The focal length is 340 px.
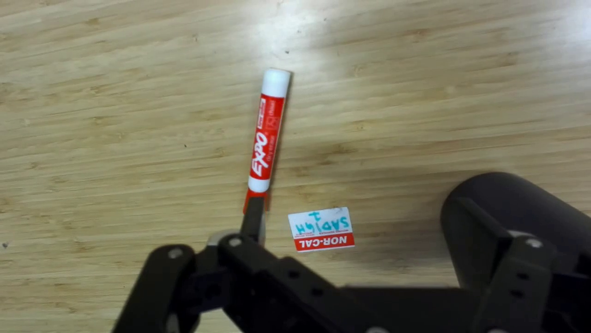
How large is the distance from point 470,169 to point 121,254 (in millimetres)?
319

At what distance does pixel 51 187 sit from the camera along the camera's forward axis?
0.313m

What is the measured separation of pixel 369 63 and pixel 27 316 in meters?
0.448

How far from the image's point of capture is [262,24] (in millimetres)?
234

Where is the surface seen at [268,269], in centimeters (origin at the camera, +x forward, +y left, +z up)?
(9.3, 0.8, -2.8)

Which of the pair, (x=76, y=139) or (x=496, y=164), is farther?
(x=76, y=139)

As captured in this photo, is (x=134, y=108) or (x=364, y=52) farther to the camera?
(x=134, y=108)

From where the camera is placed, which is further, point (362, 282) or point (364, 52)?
point (362, 282)

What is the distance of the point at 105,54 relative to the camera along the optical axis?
0.259 meters

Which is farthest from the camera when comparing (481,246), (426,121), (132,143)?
(132,143)

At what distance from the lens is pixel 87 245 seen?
331 millimetres

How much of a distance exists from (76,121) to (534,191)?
0.345m

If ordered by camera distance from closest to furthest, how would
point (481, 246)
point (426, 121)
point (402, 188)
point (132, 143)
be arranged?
point (481, 246) → point (426, 121) → point (402, 188) → point (132, 143)

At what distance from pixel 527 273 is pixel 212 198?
0.241 meters

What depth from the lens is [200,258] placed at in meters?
0.114

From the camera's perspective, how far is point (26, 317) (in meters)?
0.380

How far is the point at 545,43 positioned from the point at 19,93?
1.285 ft

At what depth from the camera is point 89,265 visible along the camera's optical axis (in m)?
0.340

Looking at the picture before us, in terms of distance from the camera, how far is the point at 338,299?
8.1cm

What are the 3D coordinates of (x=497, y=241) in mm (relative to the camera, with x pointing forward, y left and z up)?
(125, -75, -27)

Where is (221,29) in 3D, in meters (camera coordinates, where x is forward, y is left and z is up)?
(0.239, 0.052, 0.097)

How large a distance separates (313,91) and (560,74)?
158 millimetres

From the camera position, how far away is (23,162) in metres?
0.308
